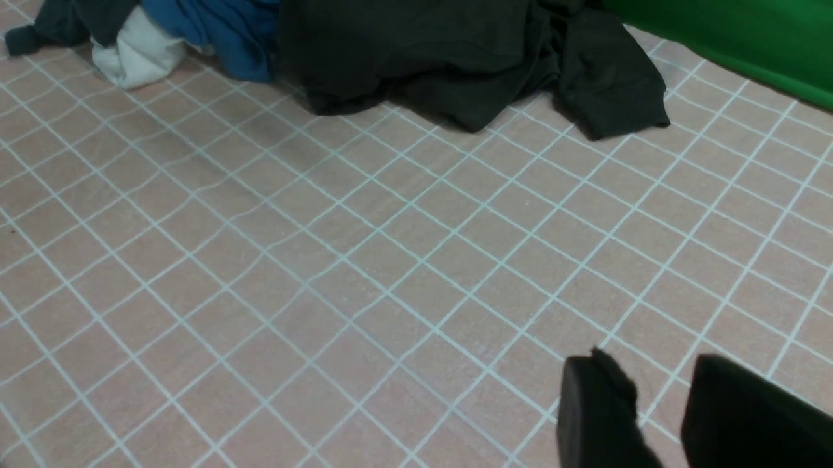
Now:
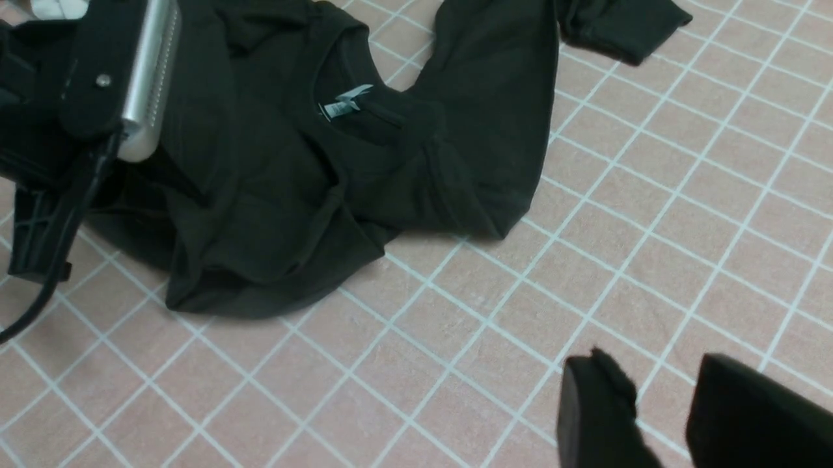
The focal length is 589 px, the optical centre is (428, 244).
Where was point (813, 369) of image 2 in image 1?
hidden
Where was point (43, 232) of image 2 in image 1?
moved
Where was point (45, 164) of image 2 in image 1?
moved
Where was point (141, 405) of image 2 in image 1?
[165, 422]
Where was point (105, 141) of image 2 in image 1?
moved
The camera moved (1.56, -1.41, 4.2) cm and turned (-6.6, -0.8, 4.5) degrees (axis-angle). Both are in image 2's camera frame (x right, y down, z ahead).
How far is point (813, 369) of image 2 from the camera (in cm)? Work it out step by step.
Same point in image 1: hidden, so can't triangulate
Depth ≈ 34.4 cm
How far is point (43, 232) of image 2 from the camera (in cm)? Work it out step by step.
Same point in image 1: it moved, so can't triangulate
Depth ≈ 27.6 cm
